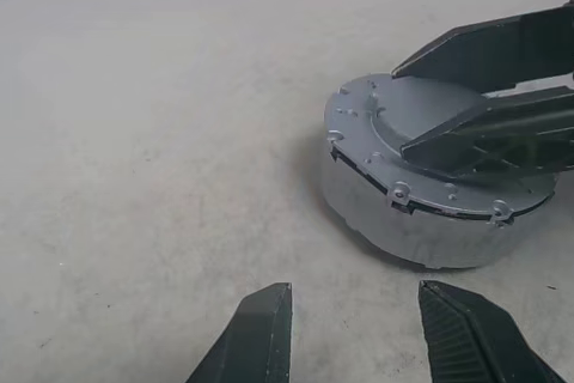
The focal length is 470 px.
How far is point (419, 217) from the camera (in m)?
0.146
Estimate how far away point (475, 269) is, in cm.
17.2
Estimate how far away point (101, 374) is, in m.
0.129
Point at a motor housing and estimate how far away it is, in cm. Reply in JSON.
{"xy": [429, 206], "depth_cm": 14.2}
